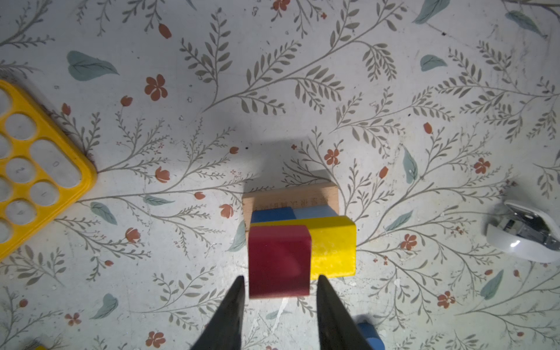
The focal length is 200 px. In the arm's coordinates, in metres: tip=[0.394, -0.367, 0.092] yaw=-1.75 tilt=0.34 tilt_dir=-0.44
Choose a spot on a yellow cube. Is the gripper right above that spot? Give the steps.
Yellow cube: at (331, 231)
Where the gripper would land: (278, 289)
Error right in the picture ≈ 0.030 m
Error up in the picture ≈ 0.021 m
Picture right, in the arm's axes = (cos(yaw), sin(yaw)) = (cos(-1.75), sin(-1.75)) = (-0.178, -0.984)
Picture up, in the arm's axes = (-sin(yaw), cos(yaw)) = (0.984, -0.178)
Move = error right × picture right + error up × picture up = 0.030 × (-0.178, -0.984) + 0.021 × (0.984, -0.178) = (0.015, -0.033) m
Goal = tip + move = (0.394, -0.367) + (0.015, -0.033) = (0.409, -0.400) m
Distance to move = √(0.015² + (-0.033)²) = 0.036 m
Lined up (within 0.02 m)? 0.036 ≥ 0.02, so no
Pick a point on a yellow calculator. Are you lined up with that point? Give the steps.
Yellow calculator: at (47, 174)
Where the gripper would land: (278, 289)
Error right in the picture ≈ -0.155 m
Error up in the picture ≈ 0.046 m
Picture right, in the arm's axes = (cos(yaw), sin(yaw)) = (cos(-1.75), sin(-1.75)) = (-0.178, -0.984)
Picture up, in the arm's axes = (-sin(yaw), cos(yaw)) = (0.984, -0.178)
Move = error right × picture right + error up × picture up = -0.155 × (-0.178, -0.984) + 0.046 × (0.984, -0.178) = (0.073, 0.144) m
Goal = tip + move = (0.394, -0.367) + (0.073, 0.144) = (0.467, -0.223) m
Distance to move = √(0.073² + 0.144²) = 0.161 m
Lined up (within 0.02 m)? 0.161 ≥ 0.02, so no
